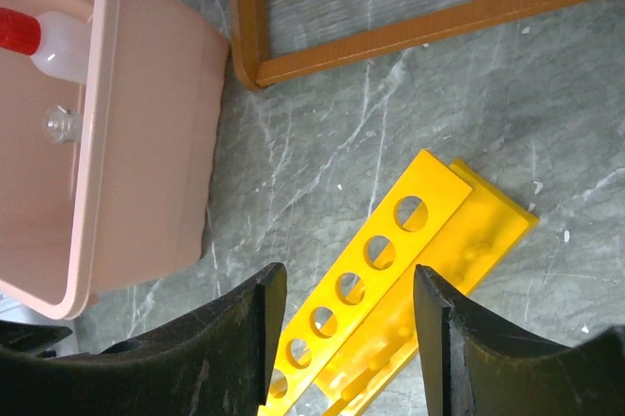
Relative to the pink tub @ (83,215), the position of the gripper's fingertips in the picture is lower.
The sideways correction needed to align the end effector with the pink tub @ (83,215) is 20 cm left.
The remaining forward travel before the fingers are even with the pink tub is 11 cm.
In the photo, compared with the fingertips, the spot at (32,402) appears lower.
